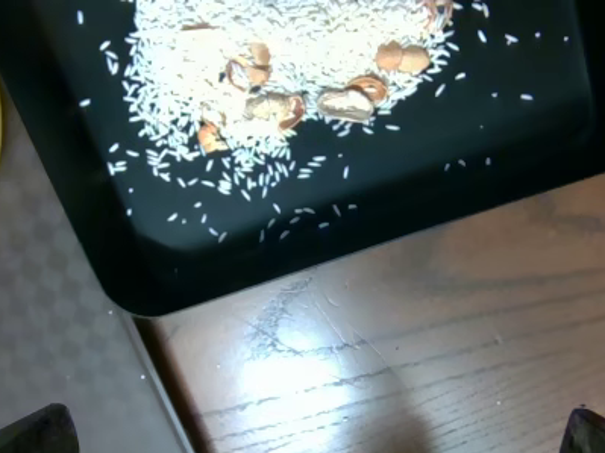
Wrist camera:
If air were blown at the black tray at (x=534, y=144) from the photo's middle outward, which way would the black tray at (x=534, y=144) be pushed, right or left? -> right
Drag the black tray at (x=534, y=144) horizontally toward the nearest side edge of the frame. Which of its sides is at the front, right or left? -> right
